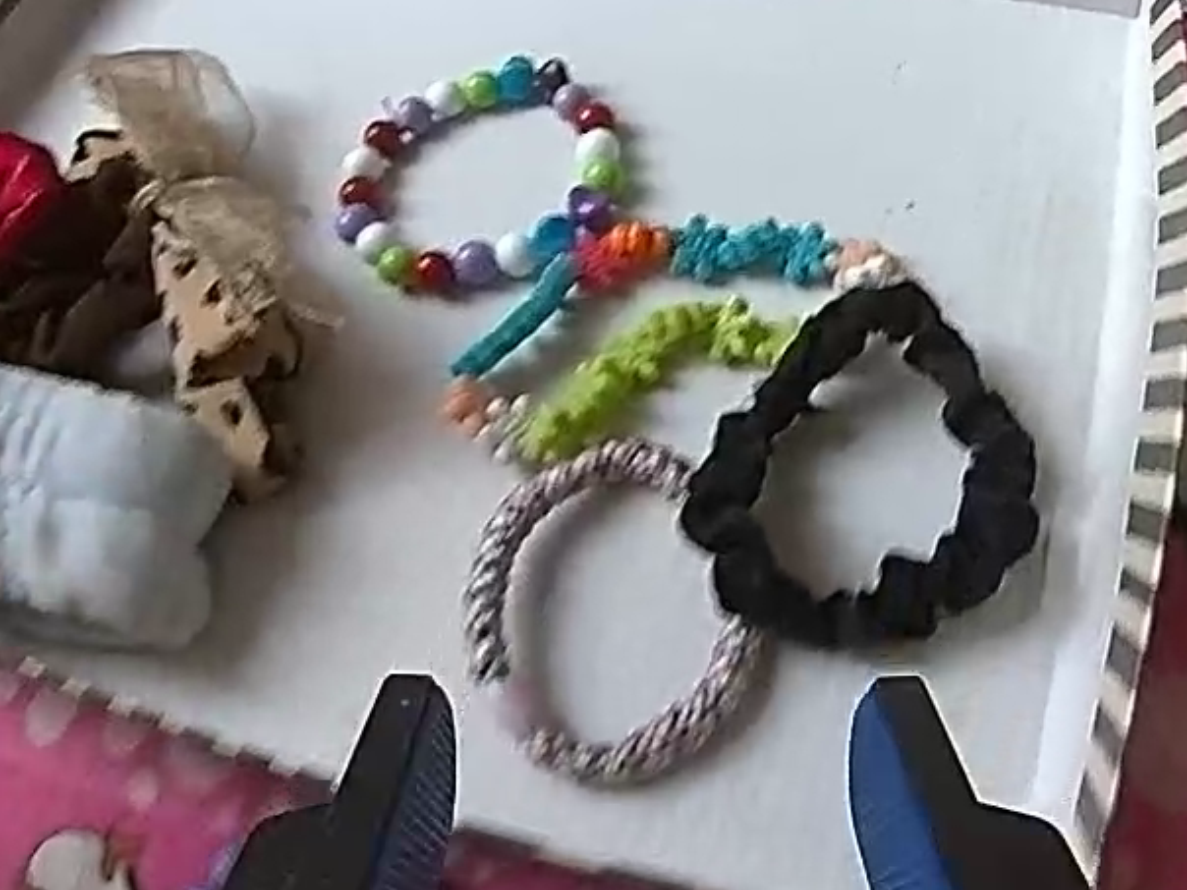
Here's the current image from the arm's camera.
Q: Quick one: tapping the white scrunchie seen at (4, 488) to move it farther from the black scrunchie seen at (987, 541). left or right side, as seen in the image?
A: right
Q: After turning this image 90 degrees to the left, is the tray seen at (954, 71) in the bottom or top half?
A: top
